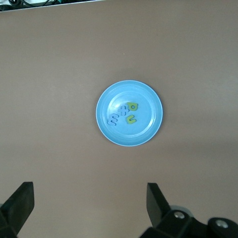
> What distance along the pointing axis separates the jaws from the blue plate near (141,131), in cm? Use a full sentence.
The forward distance from the fingertips along the gripper's pointing direction to the blue plate near (141,131) is 43.0 centimetres.
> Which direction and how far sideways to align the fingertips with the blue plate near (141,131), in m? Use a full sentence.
For the fingers to line up with the blue plate near (141,131), the hand should shift 0.129 metres right.
